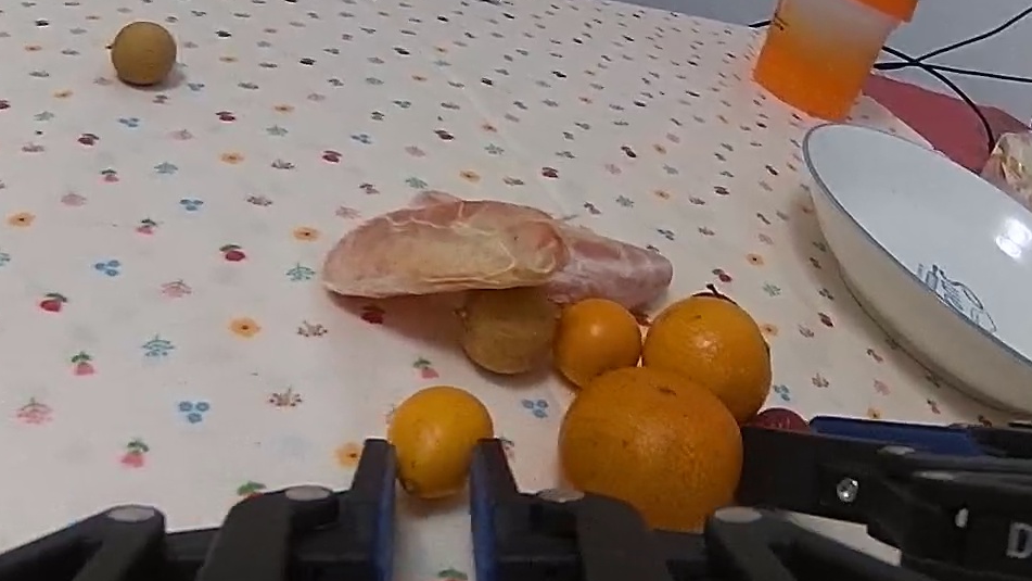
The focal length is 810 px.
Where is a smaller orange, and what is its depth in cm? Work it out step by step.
Position in the image: (598, 338)
Edge pixels: (553, 354), (636, 320)
Size in pixels = sqrt((636 - 553)**2 + (354 - 320)**2) = 90 px
True size ~ 2.5 cm
Depth = focal length * true size / size in pixels = 810 * 2.5 / 90 = 22.5 cm
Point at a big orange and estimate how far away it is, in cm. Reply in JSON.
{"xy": [647, 436], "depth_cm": 16.8}
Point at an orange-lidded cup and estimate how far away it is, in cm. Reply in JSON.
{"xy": [839, 10], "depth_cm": 45.9}
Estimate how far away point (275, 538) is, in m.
0.09
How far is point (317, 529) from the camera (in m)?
0.10
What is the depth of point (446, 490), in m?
0.17
